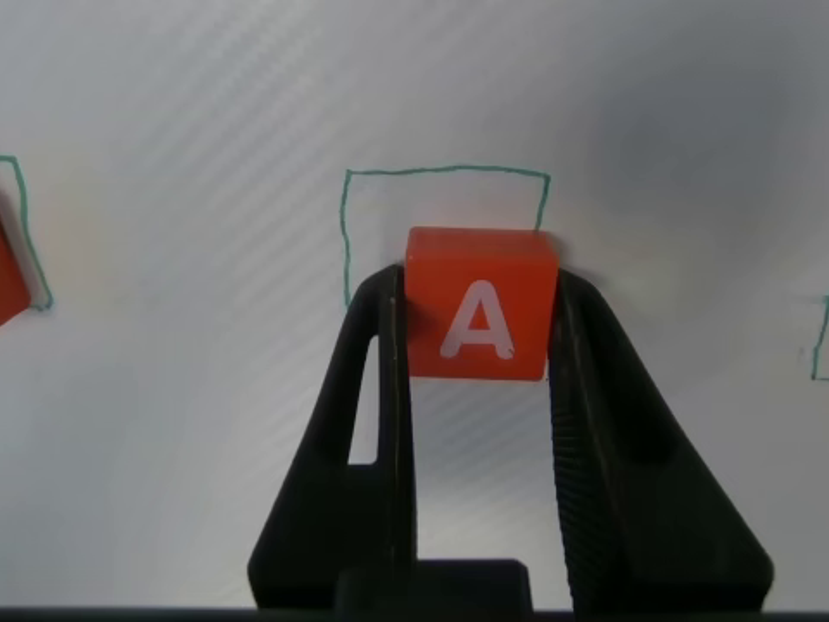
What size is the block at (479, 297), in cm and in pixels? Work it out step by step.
Physical size ≈ 3.1 cm
Endpoints: (477, 376), (482, 230)
Size in pixels = √((482 − 477)² + (376 − 230)²) = 146 px
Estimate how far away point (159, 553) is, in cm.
16.7
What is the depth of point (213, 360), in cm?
13.6
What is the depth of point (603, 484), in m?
0.074
